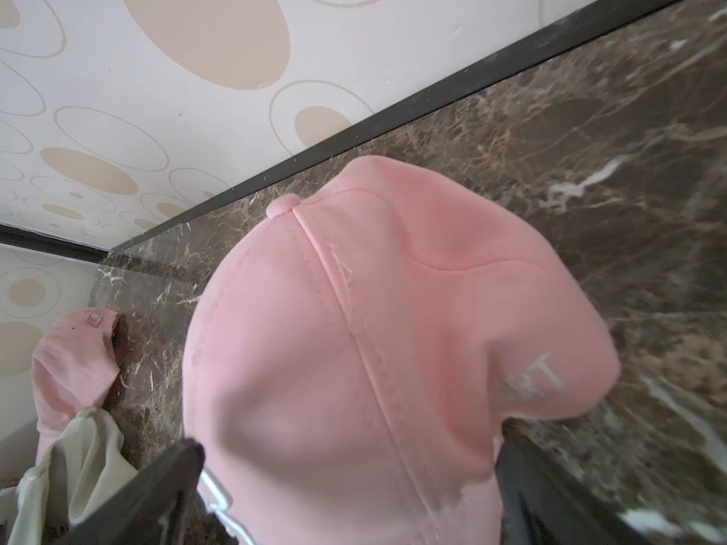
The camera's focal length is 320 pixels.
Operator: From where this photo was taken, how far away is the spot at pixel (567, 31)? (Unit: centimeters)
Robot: 16.5 cm
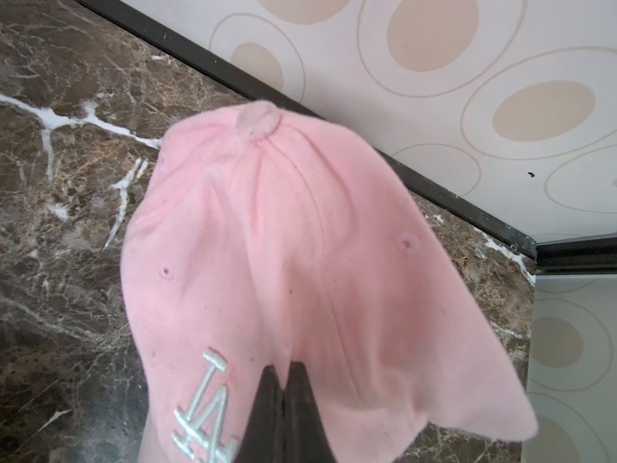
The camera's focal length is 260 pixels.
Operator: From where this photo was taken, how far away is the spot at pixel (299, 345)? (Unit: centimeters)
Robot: 10.5 cm
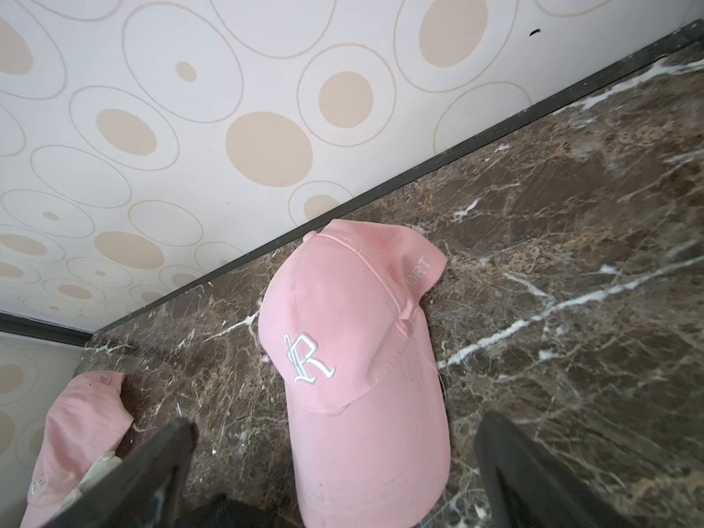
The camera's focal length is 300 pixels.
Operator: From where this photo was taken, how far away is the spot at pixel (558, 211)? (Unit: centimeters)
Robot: 25.3 cm
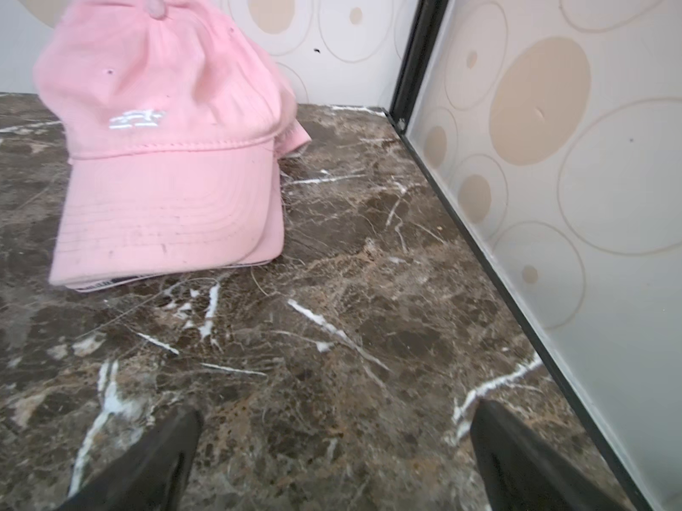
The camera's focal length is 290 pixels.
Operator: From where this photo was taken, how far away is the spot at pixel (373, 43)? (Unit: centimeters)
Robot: 41.6 cm
